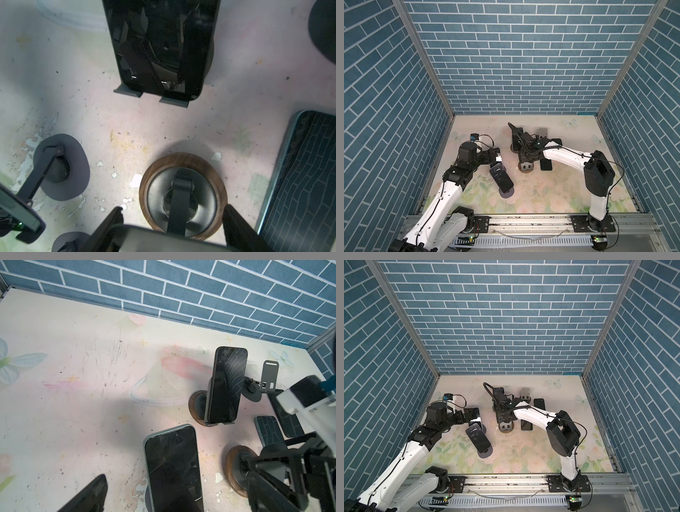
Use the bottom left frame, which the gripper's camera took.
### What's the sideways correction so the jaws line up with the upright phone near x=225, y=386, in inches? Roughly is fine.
4 in right

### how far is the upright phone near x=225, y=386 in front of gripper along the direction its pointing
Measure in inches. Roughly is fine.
8 in

